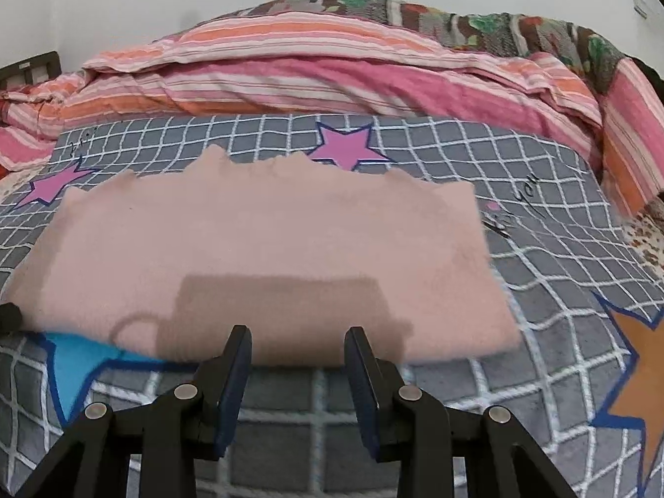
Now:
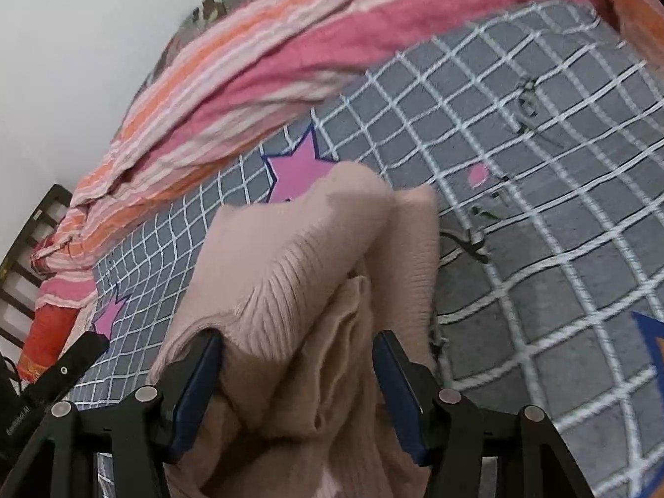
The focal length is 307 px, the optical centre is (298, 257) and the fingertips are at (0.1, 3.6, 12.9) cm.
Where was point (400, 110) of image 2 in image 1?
[442, 151]
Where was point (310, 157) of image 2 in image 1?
[361, 144]
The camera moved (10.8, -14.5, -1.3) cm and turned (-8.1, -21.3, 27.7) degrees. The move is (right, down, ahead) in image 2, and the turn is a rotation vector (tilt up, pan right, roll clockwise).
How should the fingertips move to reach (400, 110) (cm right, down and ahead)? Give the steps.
In image 1: (442, 151)
Lens distortion: too large to triangulate
Depth by eye ≈ 27.3 cm
Right of the camera ≈ 10.3 cm
Down from the camera ≈ -14.9 cm
Offset = (right, down, depth) - fingertips = (10.3, -14.9, 27.3) - (0.1, 3.6, 12.9) = (10.2, -18.5, 14.4) cm
Would closing now pinch that exact spot? no
